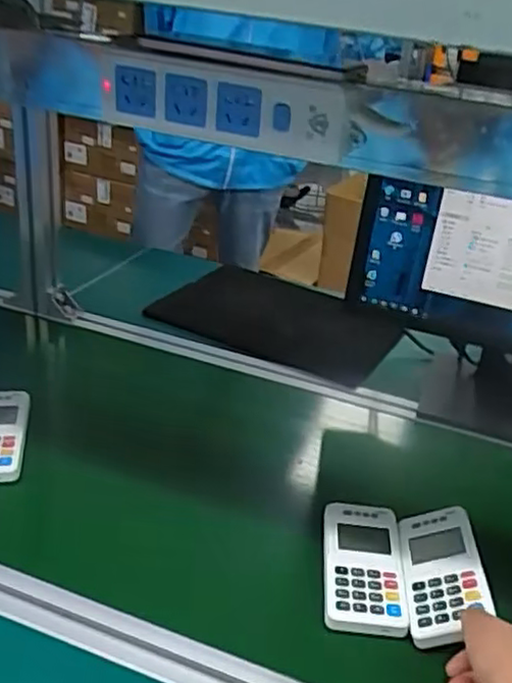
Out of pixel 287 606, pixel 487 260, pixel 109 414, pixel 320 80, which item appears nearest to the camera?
pixel 320 80

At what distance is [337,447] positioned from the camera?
91.4 centimetres

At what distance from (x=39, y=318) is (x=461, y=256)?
1.985 ft

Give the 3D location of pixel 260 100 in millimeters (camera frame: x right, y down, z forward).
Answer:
(3, -170, 480)

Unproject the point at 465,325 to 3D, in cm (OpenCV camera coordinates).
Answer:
(27.0, -2.0, 87.1)

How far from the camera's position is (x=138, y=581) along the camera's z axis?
0.727m

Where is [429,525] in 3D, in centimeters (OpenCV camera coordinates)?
(16.8, 17.8, 66.0)

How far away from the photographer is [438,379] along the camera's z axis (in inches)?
40.20

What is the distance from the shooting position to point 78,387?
39.90 inches

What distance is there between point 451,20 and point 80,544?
23.88 inches

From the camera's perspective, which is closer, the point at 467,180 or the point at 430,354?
the point at 467,180

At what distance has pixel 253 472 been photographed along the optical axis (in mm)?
925

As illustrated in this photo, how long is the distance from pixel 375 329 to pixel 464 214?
0.877 feet

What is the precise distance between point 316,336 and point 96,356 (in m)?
0.333

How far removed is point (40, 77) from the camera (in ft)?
1.920

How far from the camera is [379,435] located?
0.924 meters

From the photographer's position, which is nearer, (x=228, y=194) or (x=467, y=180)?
(x=467, y=180)

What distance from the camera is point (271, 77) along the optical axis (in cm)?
47.9

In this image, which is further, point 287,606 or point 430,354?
point 430,354

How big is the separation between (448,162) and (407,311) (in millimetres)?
414

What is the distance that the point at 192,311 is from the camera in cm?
107.1

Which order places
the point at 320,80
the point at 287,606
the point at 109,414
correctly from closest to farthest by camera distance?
the point at 320,80, the point at 287,606, the point at 109,414

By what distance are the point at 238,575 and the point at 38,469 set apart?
242 mm
